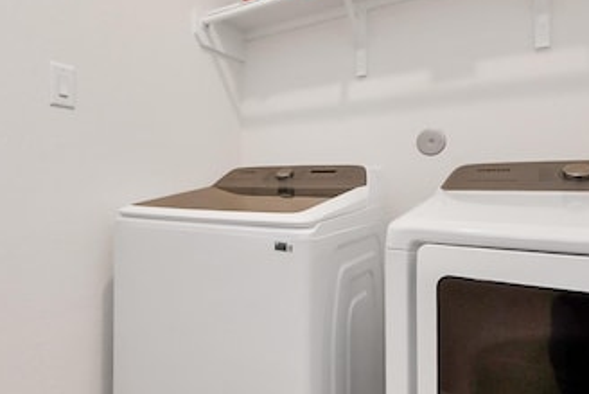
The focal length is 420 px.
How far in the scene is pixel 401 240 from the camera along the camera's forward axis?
831 millimetres

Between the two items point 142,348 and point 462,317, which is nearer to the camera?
point 462,317

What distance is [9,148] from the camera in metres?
1.07

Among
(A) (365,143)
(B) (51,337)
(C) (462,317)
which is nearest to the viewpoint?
(C) (462,317)

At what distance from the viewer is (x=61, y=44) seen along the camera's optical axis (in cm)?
120

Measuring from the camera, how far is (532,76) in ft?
5.07

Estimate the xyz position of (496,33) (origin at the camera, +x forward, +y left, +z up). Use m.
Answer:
(1.59, -0.69, 0.58)

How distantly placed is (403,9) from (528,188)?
917 mm

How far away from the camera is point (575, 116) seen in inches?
59.0

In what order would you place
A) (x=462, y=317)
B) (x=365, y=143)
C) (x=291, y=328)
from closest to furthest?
(x=462, y=317)
(x=291, y=328)
(x=365, y=143)

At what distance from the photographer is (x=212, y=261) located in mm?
1074

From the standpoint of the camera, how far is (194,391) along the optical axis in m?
1.10

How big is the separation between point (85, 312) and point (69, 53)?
32.6 inches

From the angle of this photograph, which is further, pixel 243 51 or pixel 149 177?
pixel 243 51

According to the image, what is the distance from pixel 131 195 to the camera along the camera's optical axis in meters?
1.45

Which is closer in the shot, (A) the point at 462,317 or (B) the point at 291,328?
(A) the point at 462,317

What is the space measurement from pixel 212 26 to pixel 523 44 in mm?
1196

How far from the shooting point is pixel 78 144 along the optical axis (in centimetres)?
125

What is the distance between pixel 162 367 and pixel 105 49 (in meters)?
1.04

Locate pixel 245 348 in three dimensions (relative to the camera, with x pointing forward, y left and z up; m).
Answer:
(1.03, 0.13, -0.37)

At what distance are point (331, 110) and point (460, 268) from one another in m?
1.20

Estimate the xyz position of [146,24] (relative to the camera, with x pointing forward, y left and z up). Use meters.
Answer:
(1.50, 0.57, 0.65)

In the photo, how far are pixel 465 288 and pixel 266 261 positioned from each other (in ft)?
1.40
